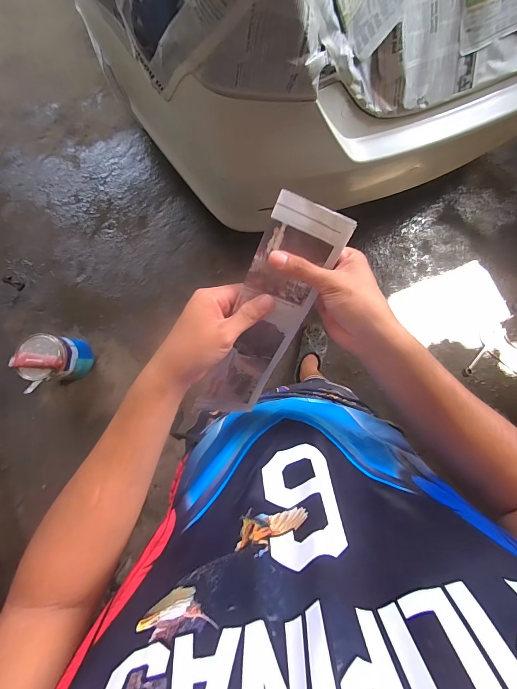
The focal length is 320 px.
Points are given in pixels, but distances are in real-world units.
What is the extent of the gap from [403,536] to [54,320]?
4.629 feet

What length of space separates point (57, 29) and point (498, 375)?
97.90 inches

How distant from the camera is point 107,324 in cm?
132.4

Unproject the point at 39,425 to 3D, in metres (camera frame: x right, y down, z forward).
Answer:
(-0.850, 0.302, 1.317)

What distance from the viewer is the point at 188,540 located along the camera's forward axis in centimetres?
29.0

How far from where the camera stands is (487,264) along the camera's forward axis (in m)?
1.388

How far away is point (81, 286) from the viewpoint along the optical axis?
4.300 feet

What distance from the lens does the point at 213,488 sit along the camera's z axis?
13.12 inches

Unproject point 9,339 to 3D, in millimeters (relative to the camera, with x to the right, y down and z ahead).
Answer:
(-972, -30, 1298)

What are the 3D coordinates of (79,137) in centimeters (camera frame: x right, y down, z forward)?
(-77.2, -90.6, 133.9)

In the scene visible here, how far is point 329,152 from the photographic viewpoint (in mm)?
708

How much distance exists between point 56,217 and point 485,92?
1.522 m

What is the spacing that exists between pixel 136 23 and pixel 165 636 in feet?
2.828

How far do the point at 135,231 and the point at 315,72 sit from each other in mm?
1026

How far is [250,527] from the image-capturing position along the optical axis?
0.270 m

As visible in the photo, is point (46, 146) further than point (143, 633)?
Yes

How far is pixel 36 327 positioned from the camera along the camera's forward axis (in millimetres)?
1293

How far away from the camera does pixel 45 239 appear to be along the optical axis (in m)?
1.342

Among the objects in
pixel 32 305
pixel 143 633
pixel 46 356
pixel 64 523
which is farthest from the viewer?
pixel 32 305

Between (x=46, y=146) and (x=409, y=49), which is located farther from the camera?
(x=46, y=146)

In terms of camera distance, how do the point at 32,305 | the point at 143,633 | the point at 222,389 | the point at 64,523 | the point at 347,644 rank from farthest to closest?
the point at 32,305, the point at 222,389, the point at 64,523, the point at 143,633, the point at 347,644

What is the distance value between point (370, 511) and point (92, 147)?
167.1 centimetres

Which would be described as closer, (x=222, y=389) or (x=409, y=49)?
(x=222, y=389)
